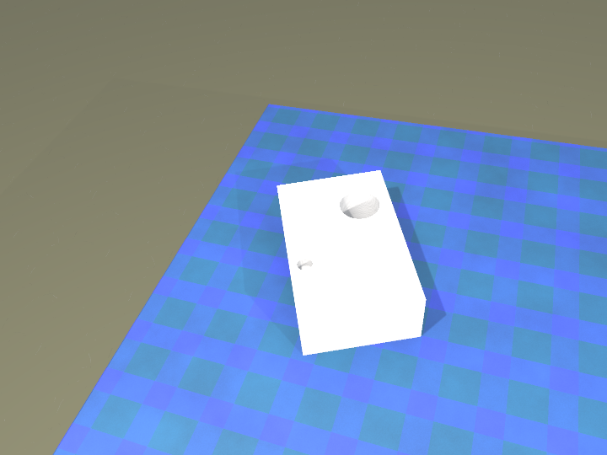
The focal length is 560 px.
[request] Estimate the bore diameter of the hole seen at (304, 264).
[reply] Approximately 1.2cm.
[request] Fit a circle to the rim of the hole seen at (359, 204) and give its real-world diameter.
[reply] Approximately 3.4cm.
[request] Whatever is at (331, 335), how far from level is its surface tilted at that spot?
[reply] Approximately 90 degrees.
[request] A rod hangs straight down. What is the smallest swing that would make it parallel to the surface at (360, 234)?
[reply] Approximately 90 degrees.
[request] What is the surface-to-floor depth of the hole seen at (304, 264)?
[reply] Approximately 0.9cm.
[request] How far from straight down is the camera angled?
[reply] Approximately 43 degrees.
